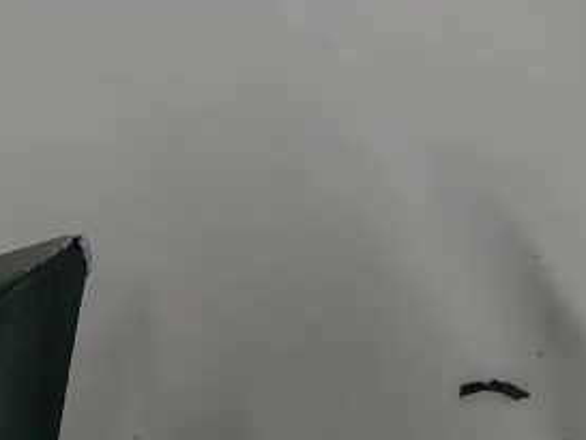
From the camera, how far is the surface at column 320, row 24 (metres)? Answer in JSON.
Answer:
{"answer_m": 0.176}
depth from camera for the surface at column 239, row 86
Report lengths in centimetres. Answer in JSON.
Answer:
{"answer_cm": 17.0}
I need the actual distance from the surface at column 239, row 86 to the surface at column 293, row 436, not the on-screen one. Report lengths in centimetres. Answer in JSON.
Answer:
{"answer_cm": 7.1}
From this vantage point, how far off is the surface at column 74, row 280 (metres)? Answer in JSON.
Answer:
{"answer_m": 0.102}
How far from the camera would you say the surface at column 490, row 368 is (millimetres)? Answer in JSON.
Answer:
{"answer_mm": 141}
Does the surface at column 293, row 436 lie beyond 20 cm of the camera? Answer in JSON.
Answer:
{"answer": false}
